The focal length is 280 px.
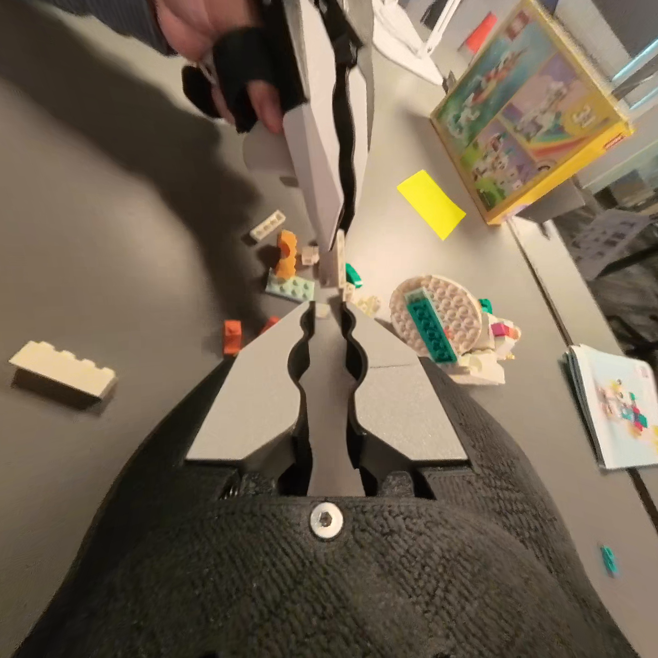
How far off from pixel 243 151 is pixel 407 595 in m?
0.19

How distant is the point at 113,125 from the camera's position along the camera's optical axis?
0.555 ft

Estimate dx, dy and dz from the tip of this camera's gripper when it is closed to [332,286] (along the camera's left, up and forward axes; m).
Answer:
(-0.002, 0.011, 0.006)

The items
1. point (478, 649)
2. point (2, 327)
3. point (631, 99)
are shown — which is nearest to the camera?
point (478, 649)

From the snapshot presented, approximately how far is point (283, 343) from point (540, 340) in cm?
34.0

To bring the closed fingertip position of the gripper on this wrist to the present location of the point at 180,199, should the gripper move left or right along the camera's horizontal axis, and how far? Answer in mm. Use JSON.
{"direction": "left", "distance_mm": 92}

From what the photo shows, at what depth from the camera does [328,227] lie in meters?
0.15

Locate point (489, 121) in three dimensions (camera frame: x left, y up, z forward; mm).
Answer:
(-202, 261, 348)

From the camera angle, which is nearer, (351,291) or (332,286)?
(332,286)

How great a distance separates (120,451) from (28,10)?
27.3 cm

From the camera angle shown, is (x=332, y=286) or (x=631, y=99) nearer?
(x=332, y=286)

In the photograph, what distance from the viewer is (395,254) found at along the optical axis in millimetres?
253

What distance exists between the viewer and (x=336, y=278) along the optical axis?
15.7cm

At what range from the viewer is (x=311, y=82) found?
0.393 feet

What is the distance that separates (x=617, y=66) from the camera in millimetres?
2910

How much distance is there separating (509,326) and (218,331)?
0.22 m

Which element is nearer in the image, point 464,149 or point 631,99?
point 464,149

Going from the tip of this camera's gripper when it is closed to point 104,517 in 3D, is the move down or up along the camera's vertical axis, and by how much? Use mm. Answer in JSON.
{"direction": "down", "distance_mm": 51}

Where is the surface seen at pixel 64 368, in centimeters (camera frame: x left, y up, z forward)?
(10.6, -1.6, 11.1)

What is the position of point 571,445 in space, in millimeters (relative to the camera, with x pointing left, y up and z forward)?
(-236, -114, 269)

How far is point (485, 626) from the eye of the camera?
3.9 centimetres

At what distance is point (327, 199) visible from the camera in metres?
0.14

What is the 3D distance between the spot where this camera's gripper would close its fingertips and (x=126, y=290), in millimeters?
102

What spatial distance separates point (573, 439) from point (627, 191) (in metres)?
5.97

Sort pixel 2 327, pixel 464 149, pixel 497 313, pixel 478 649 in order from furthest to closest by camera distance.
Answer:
pixel 464 149 > pixel 497 313 > pixel 2 327 > pixel 478 649

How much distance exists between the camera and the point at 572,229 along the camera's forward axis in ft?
9.96
